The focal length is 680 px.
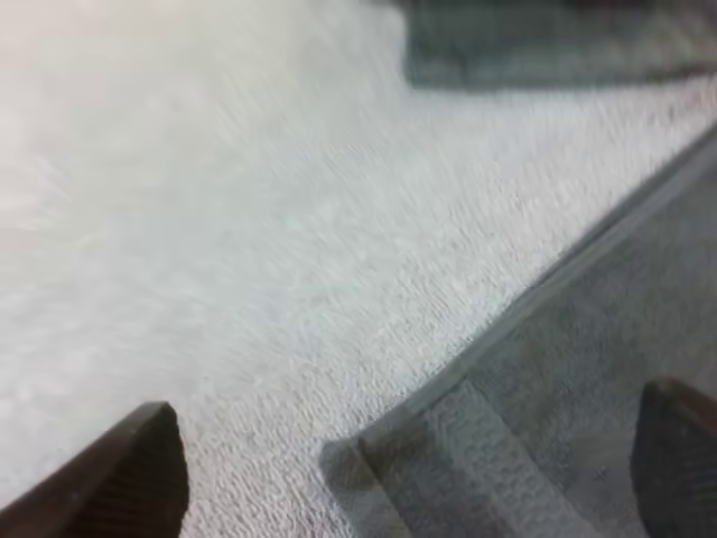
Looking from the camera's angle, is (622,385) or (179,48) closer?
(622,385)

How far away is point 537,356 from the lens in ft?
0.94

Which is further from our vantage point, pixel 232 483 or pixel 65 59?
pixel 65 59

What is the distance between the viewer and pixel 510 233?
1.000ft

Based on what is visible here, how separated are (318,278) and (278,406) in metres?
0.06

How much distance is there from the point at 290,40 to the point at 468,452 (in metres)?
0.21

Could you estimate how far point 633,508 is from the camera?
0.868 ft

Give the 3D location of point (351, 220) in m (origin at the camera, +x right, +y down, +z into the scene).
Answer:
(-0.010, -0.028, 0.307)

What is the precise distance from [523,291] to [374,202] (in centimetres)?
7.8

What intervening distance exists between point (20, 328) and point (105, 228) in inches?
2.17

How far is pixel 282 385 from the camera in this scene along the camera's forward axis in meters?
0.28

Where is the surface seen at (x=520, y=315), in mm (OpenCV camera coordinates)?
(63, 15, 292)

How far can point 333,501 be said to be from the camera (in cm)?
26.6

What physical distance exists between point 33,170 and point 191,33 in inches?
3.97

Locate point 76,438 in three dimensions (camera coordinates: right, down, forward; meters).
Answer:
(-0.118, 0.063, 0.275)

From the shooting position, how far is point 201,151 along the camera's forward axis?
12.54 inches

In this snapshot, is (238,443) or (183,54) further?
(183,54)

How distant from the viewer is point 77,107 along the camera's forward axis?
32.6 centimetres

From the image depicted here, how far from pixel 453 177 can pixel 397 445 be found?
0.12 m

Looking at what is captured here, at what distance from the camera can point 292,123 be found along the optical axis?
324 mm

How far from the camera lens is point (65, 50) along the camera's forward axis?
337 mm
